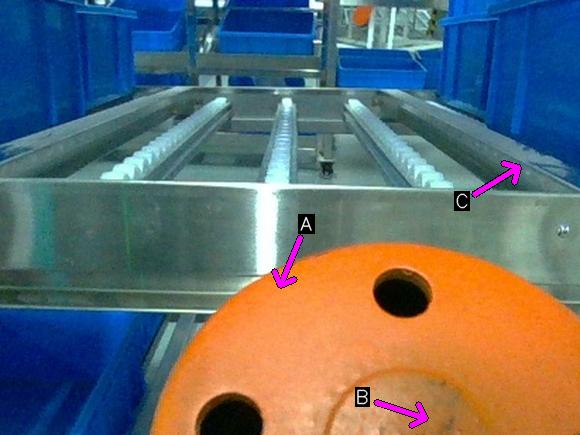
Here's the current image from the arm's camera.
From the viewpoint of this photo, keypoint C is 20.2 in away.
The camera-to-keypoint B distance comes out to 2.5 in.
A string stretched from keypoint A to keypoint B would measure 1.1 in.
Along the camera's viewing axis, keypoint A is 3.1 in out.
